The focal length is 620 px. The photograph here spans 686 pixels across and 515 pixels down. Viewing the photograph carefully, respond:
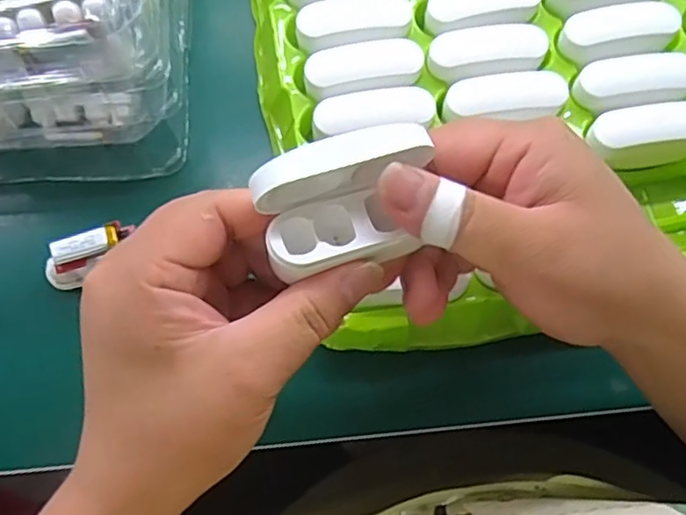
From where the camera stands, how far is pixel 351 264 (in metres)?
0.22

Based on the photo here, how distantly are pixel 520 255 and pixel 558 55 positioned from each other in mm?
199

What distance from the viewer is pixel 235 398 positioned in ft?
0.65

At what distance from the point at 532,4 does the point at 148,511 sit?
0.32 meters

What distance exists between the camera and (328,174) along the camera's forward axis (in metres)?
0.22

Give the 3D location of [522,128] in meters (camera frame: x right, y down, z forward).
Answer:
(0.065, -0.047, 0.226)

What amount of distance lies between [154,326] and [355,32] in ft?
0.73

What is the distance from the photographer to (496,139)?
0.23 metres

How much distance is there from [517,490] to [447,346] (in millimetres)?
78

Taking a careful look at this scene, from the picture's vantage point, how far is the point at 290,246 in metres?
0.21

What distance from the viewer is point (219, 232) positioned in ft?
0.70

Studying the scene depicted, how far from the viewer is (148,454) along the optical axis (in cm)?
19.6

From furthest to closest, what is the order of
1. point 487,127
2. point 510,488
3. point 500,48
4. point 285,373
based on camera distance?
point 500,48
point 510,488
point 487,127
point 285,373

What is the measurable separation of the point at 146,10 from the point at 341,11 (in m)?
0.11

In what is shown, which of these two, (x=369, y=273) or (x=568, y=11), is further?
(x=568, y=11)

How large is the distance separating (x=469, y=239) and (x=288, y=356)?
72 millimetres

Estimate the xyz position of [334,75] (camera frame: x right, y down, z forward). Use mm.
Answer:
(-5, -99, 340)

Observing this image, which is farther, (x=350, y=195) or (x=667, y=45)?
(x=667, y=45)

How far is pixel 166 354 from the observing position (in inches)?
7.77

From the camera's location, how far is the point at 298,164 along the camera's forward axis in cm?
21.0

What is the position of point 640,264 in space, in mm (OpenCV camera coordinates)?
(102, 2, 214)

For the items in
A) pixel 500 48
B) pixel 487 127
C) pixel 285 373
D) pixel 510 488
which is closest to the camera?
pixel 285 373

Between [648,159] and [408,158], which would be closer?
[408,158]
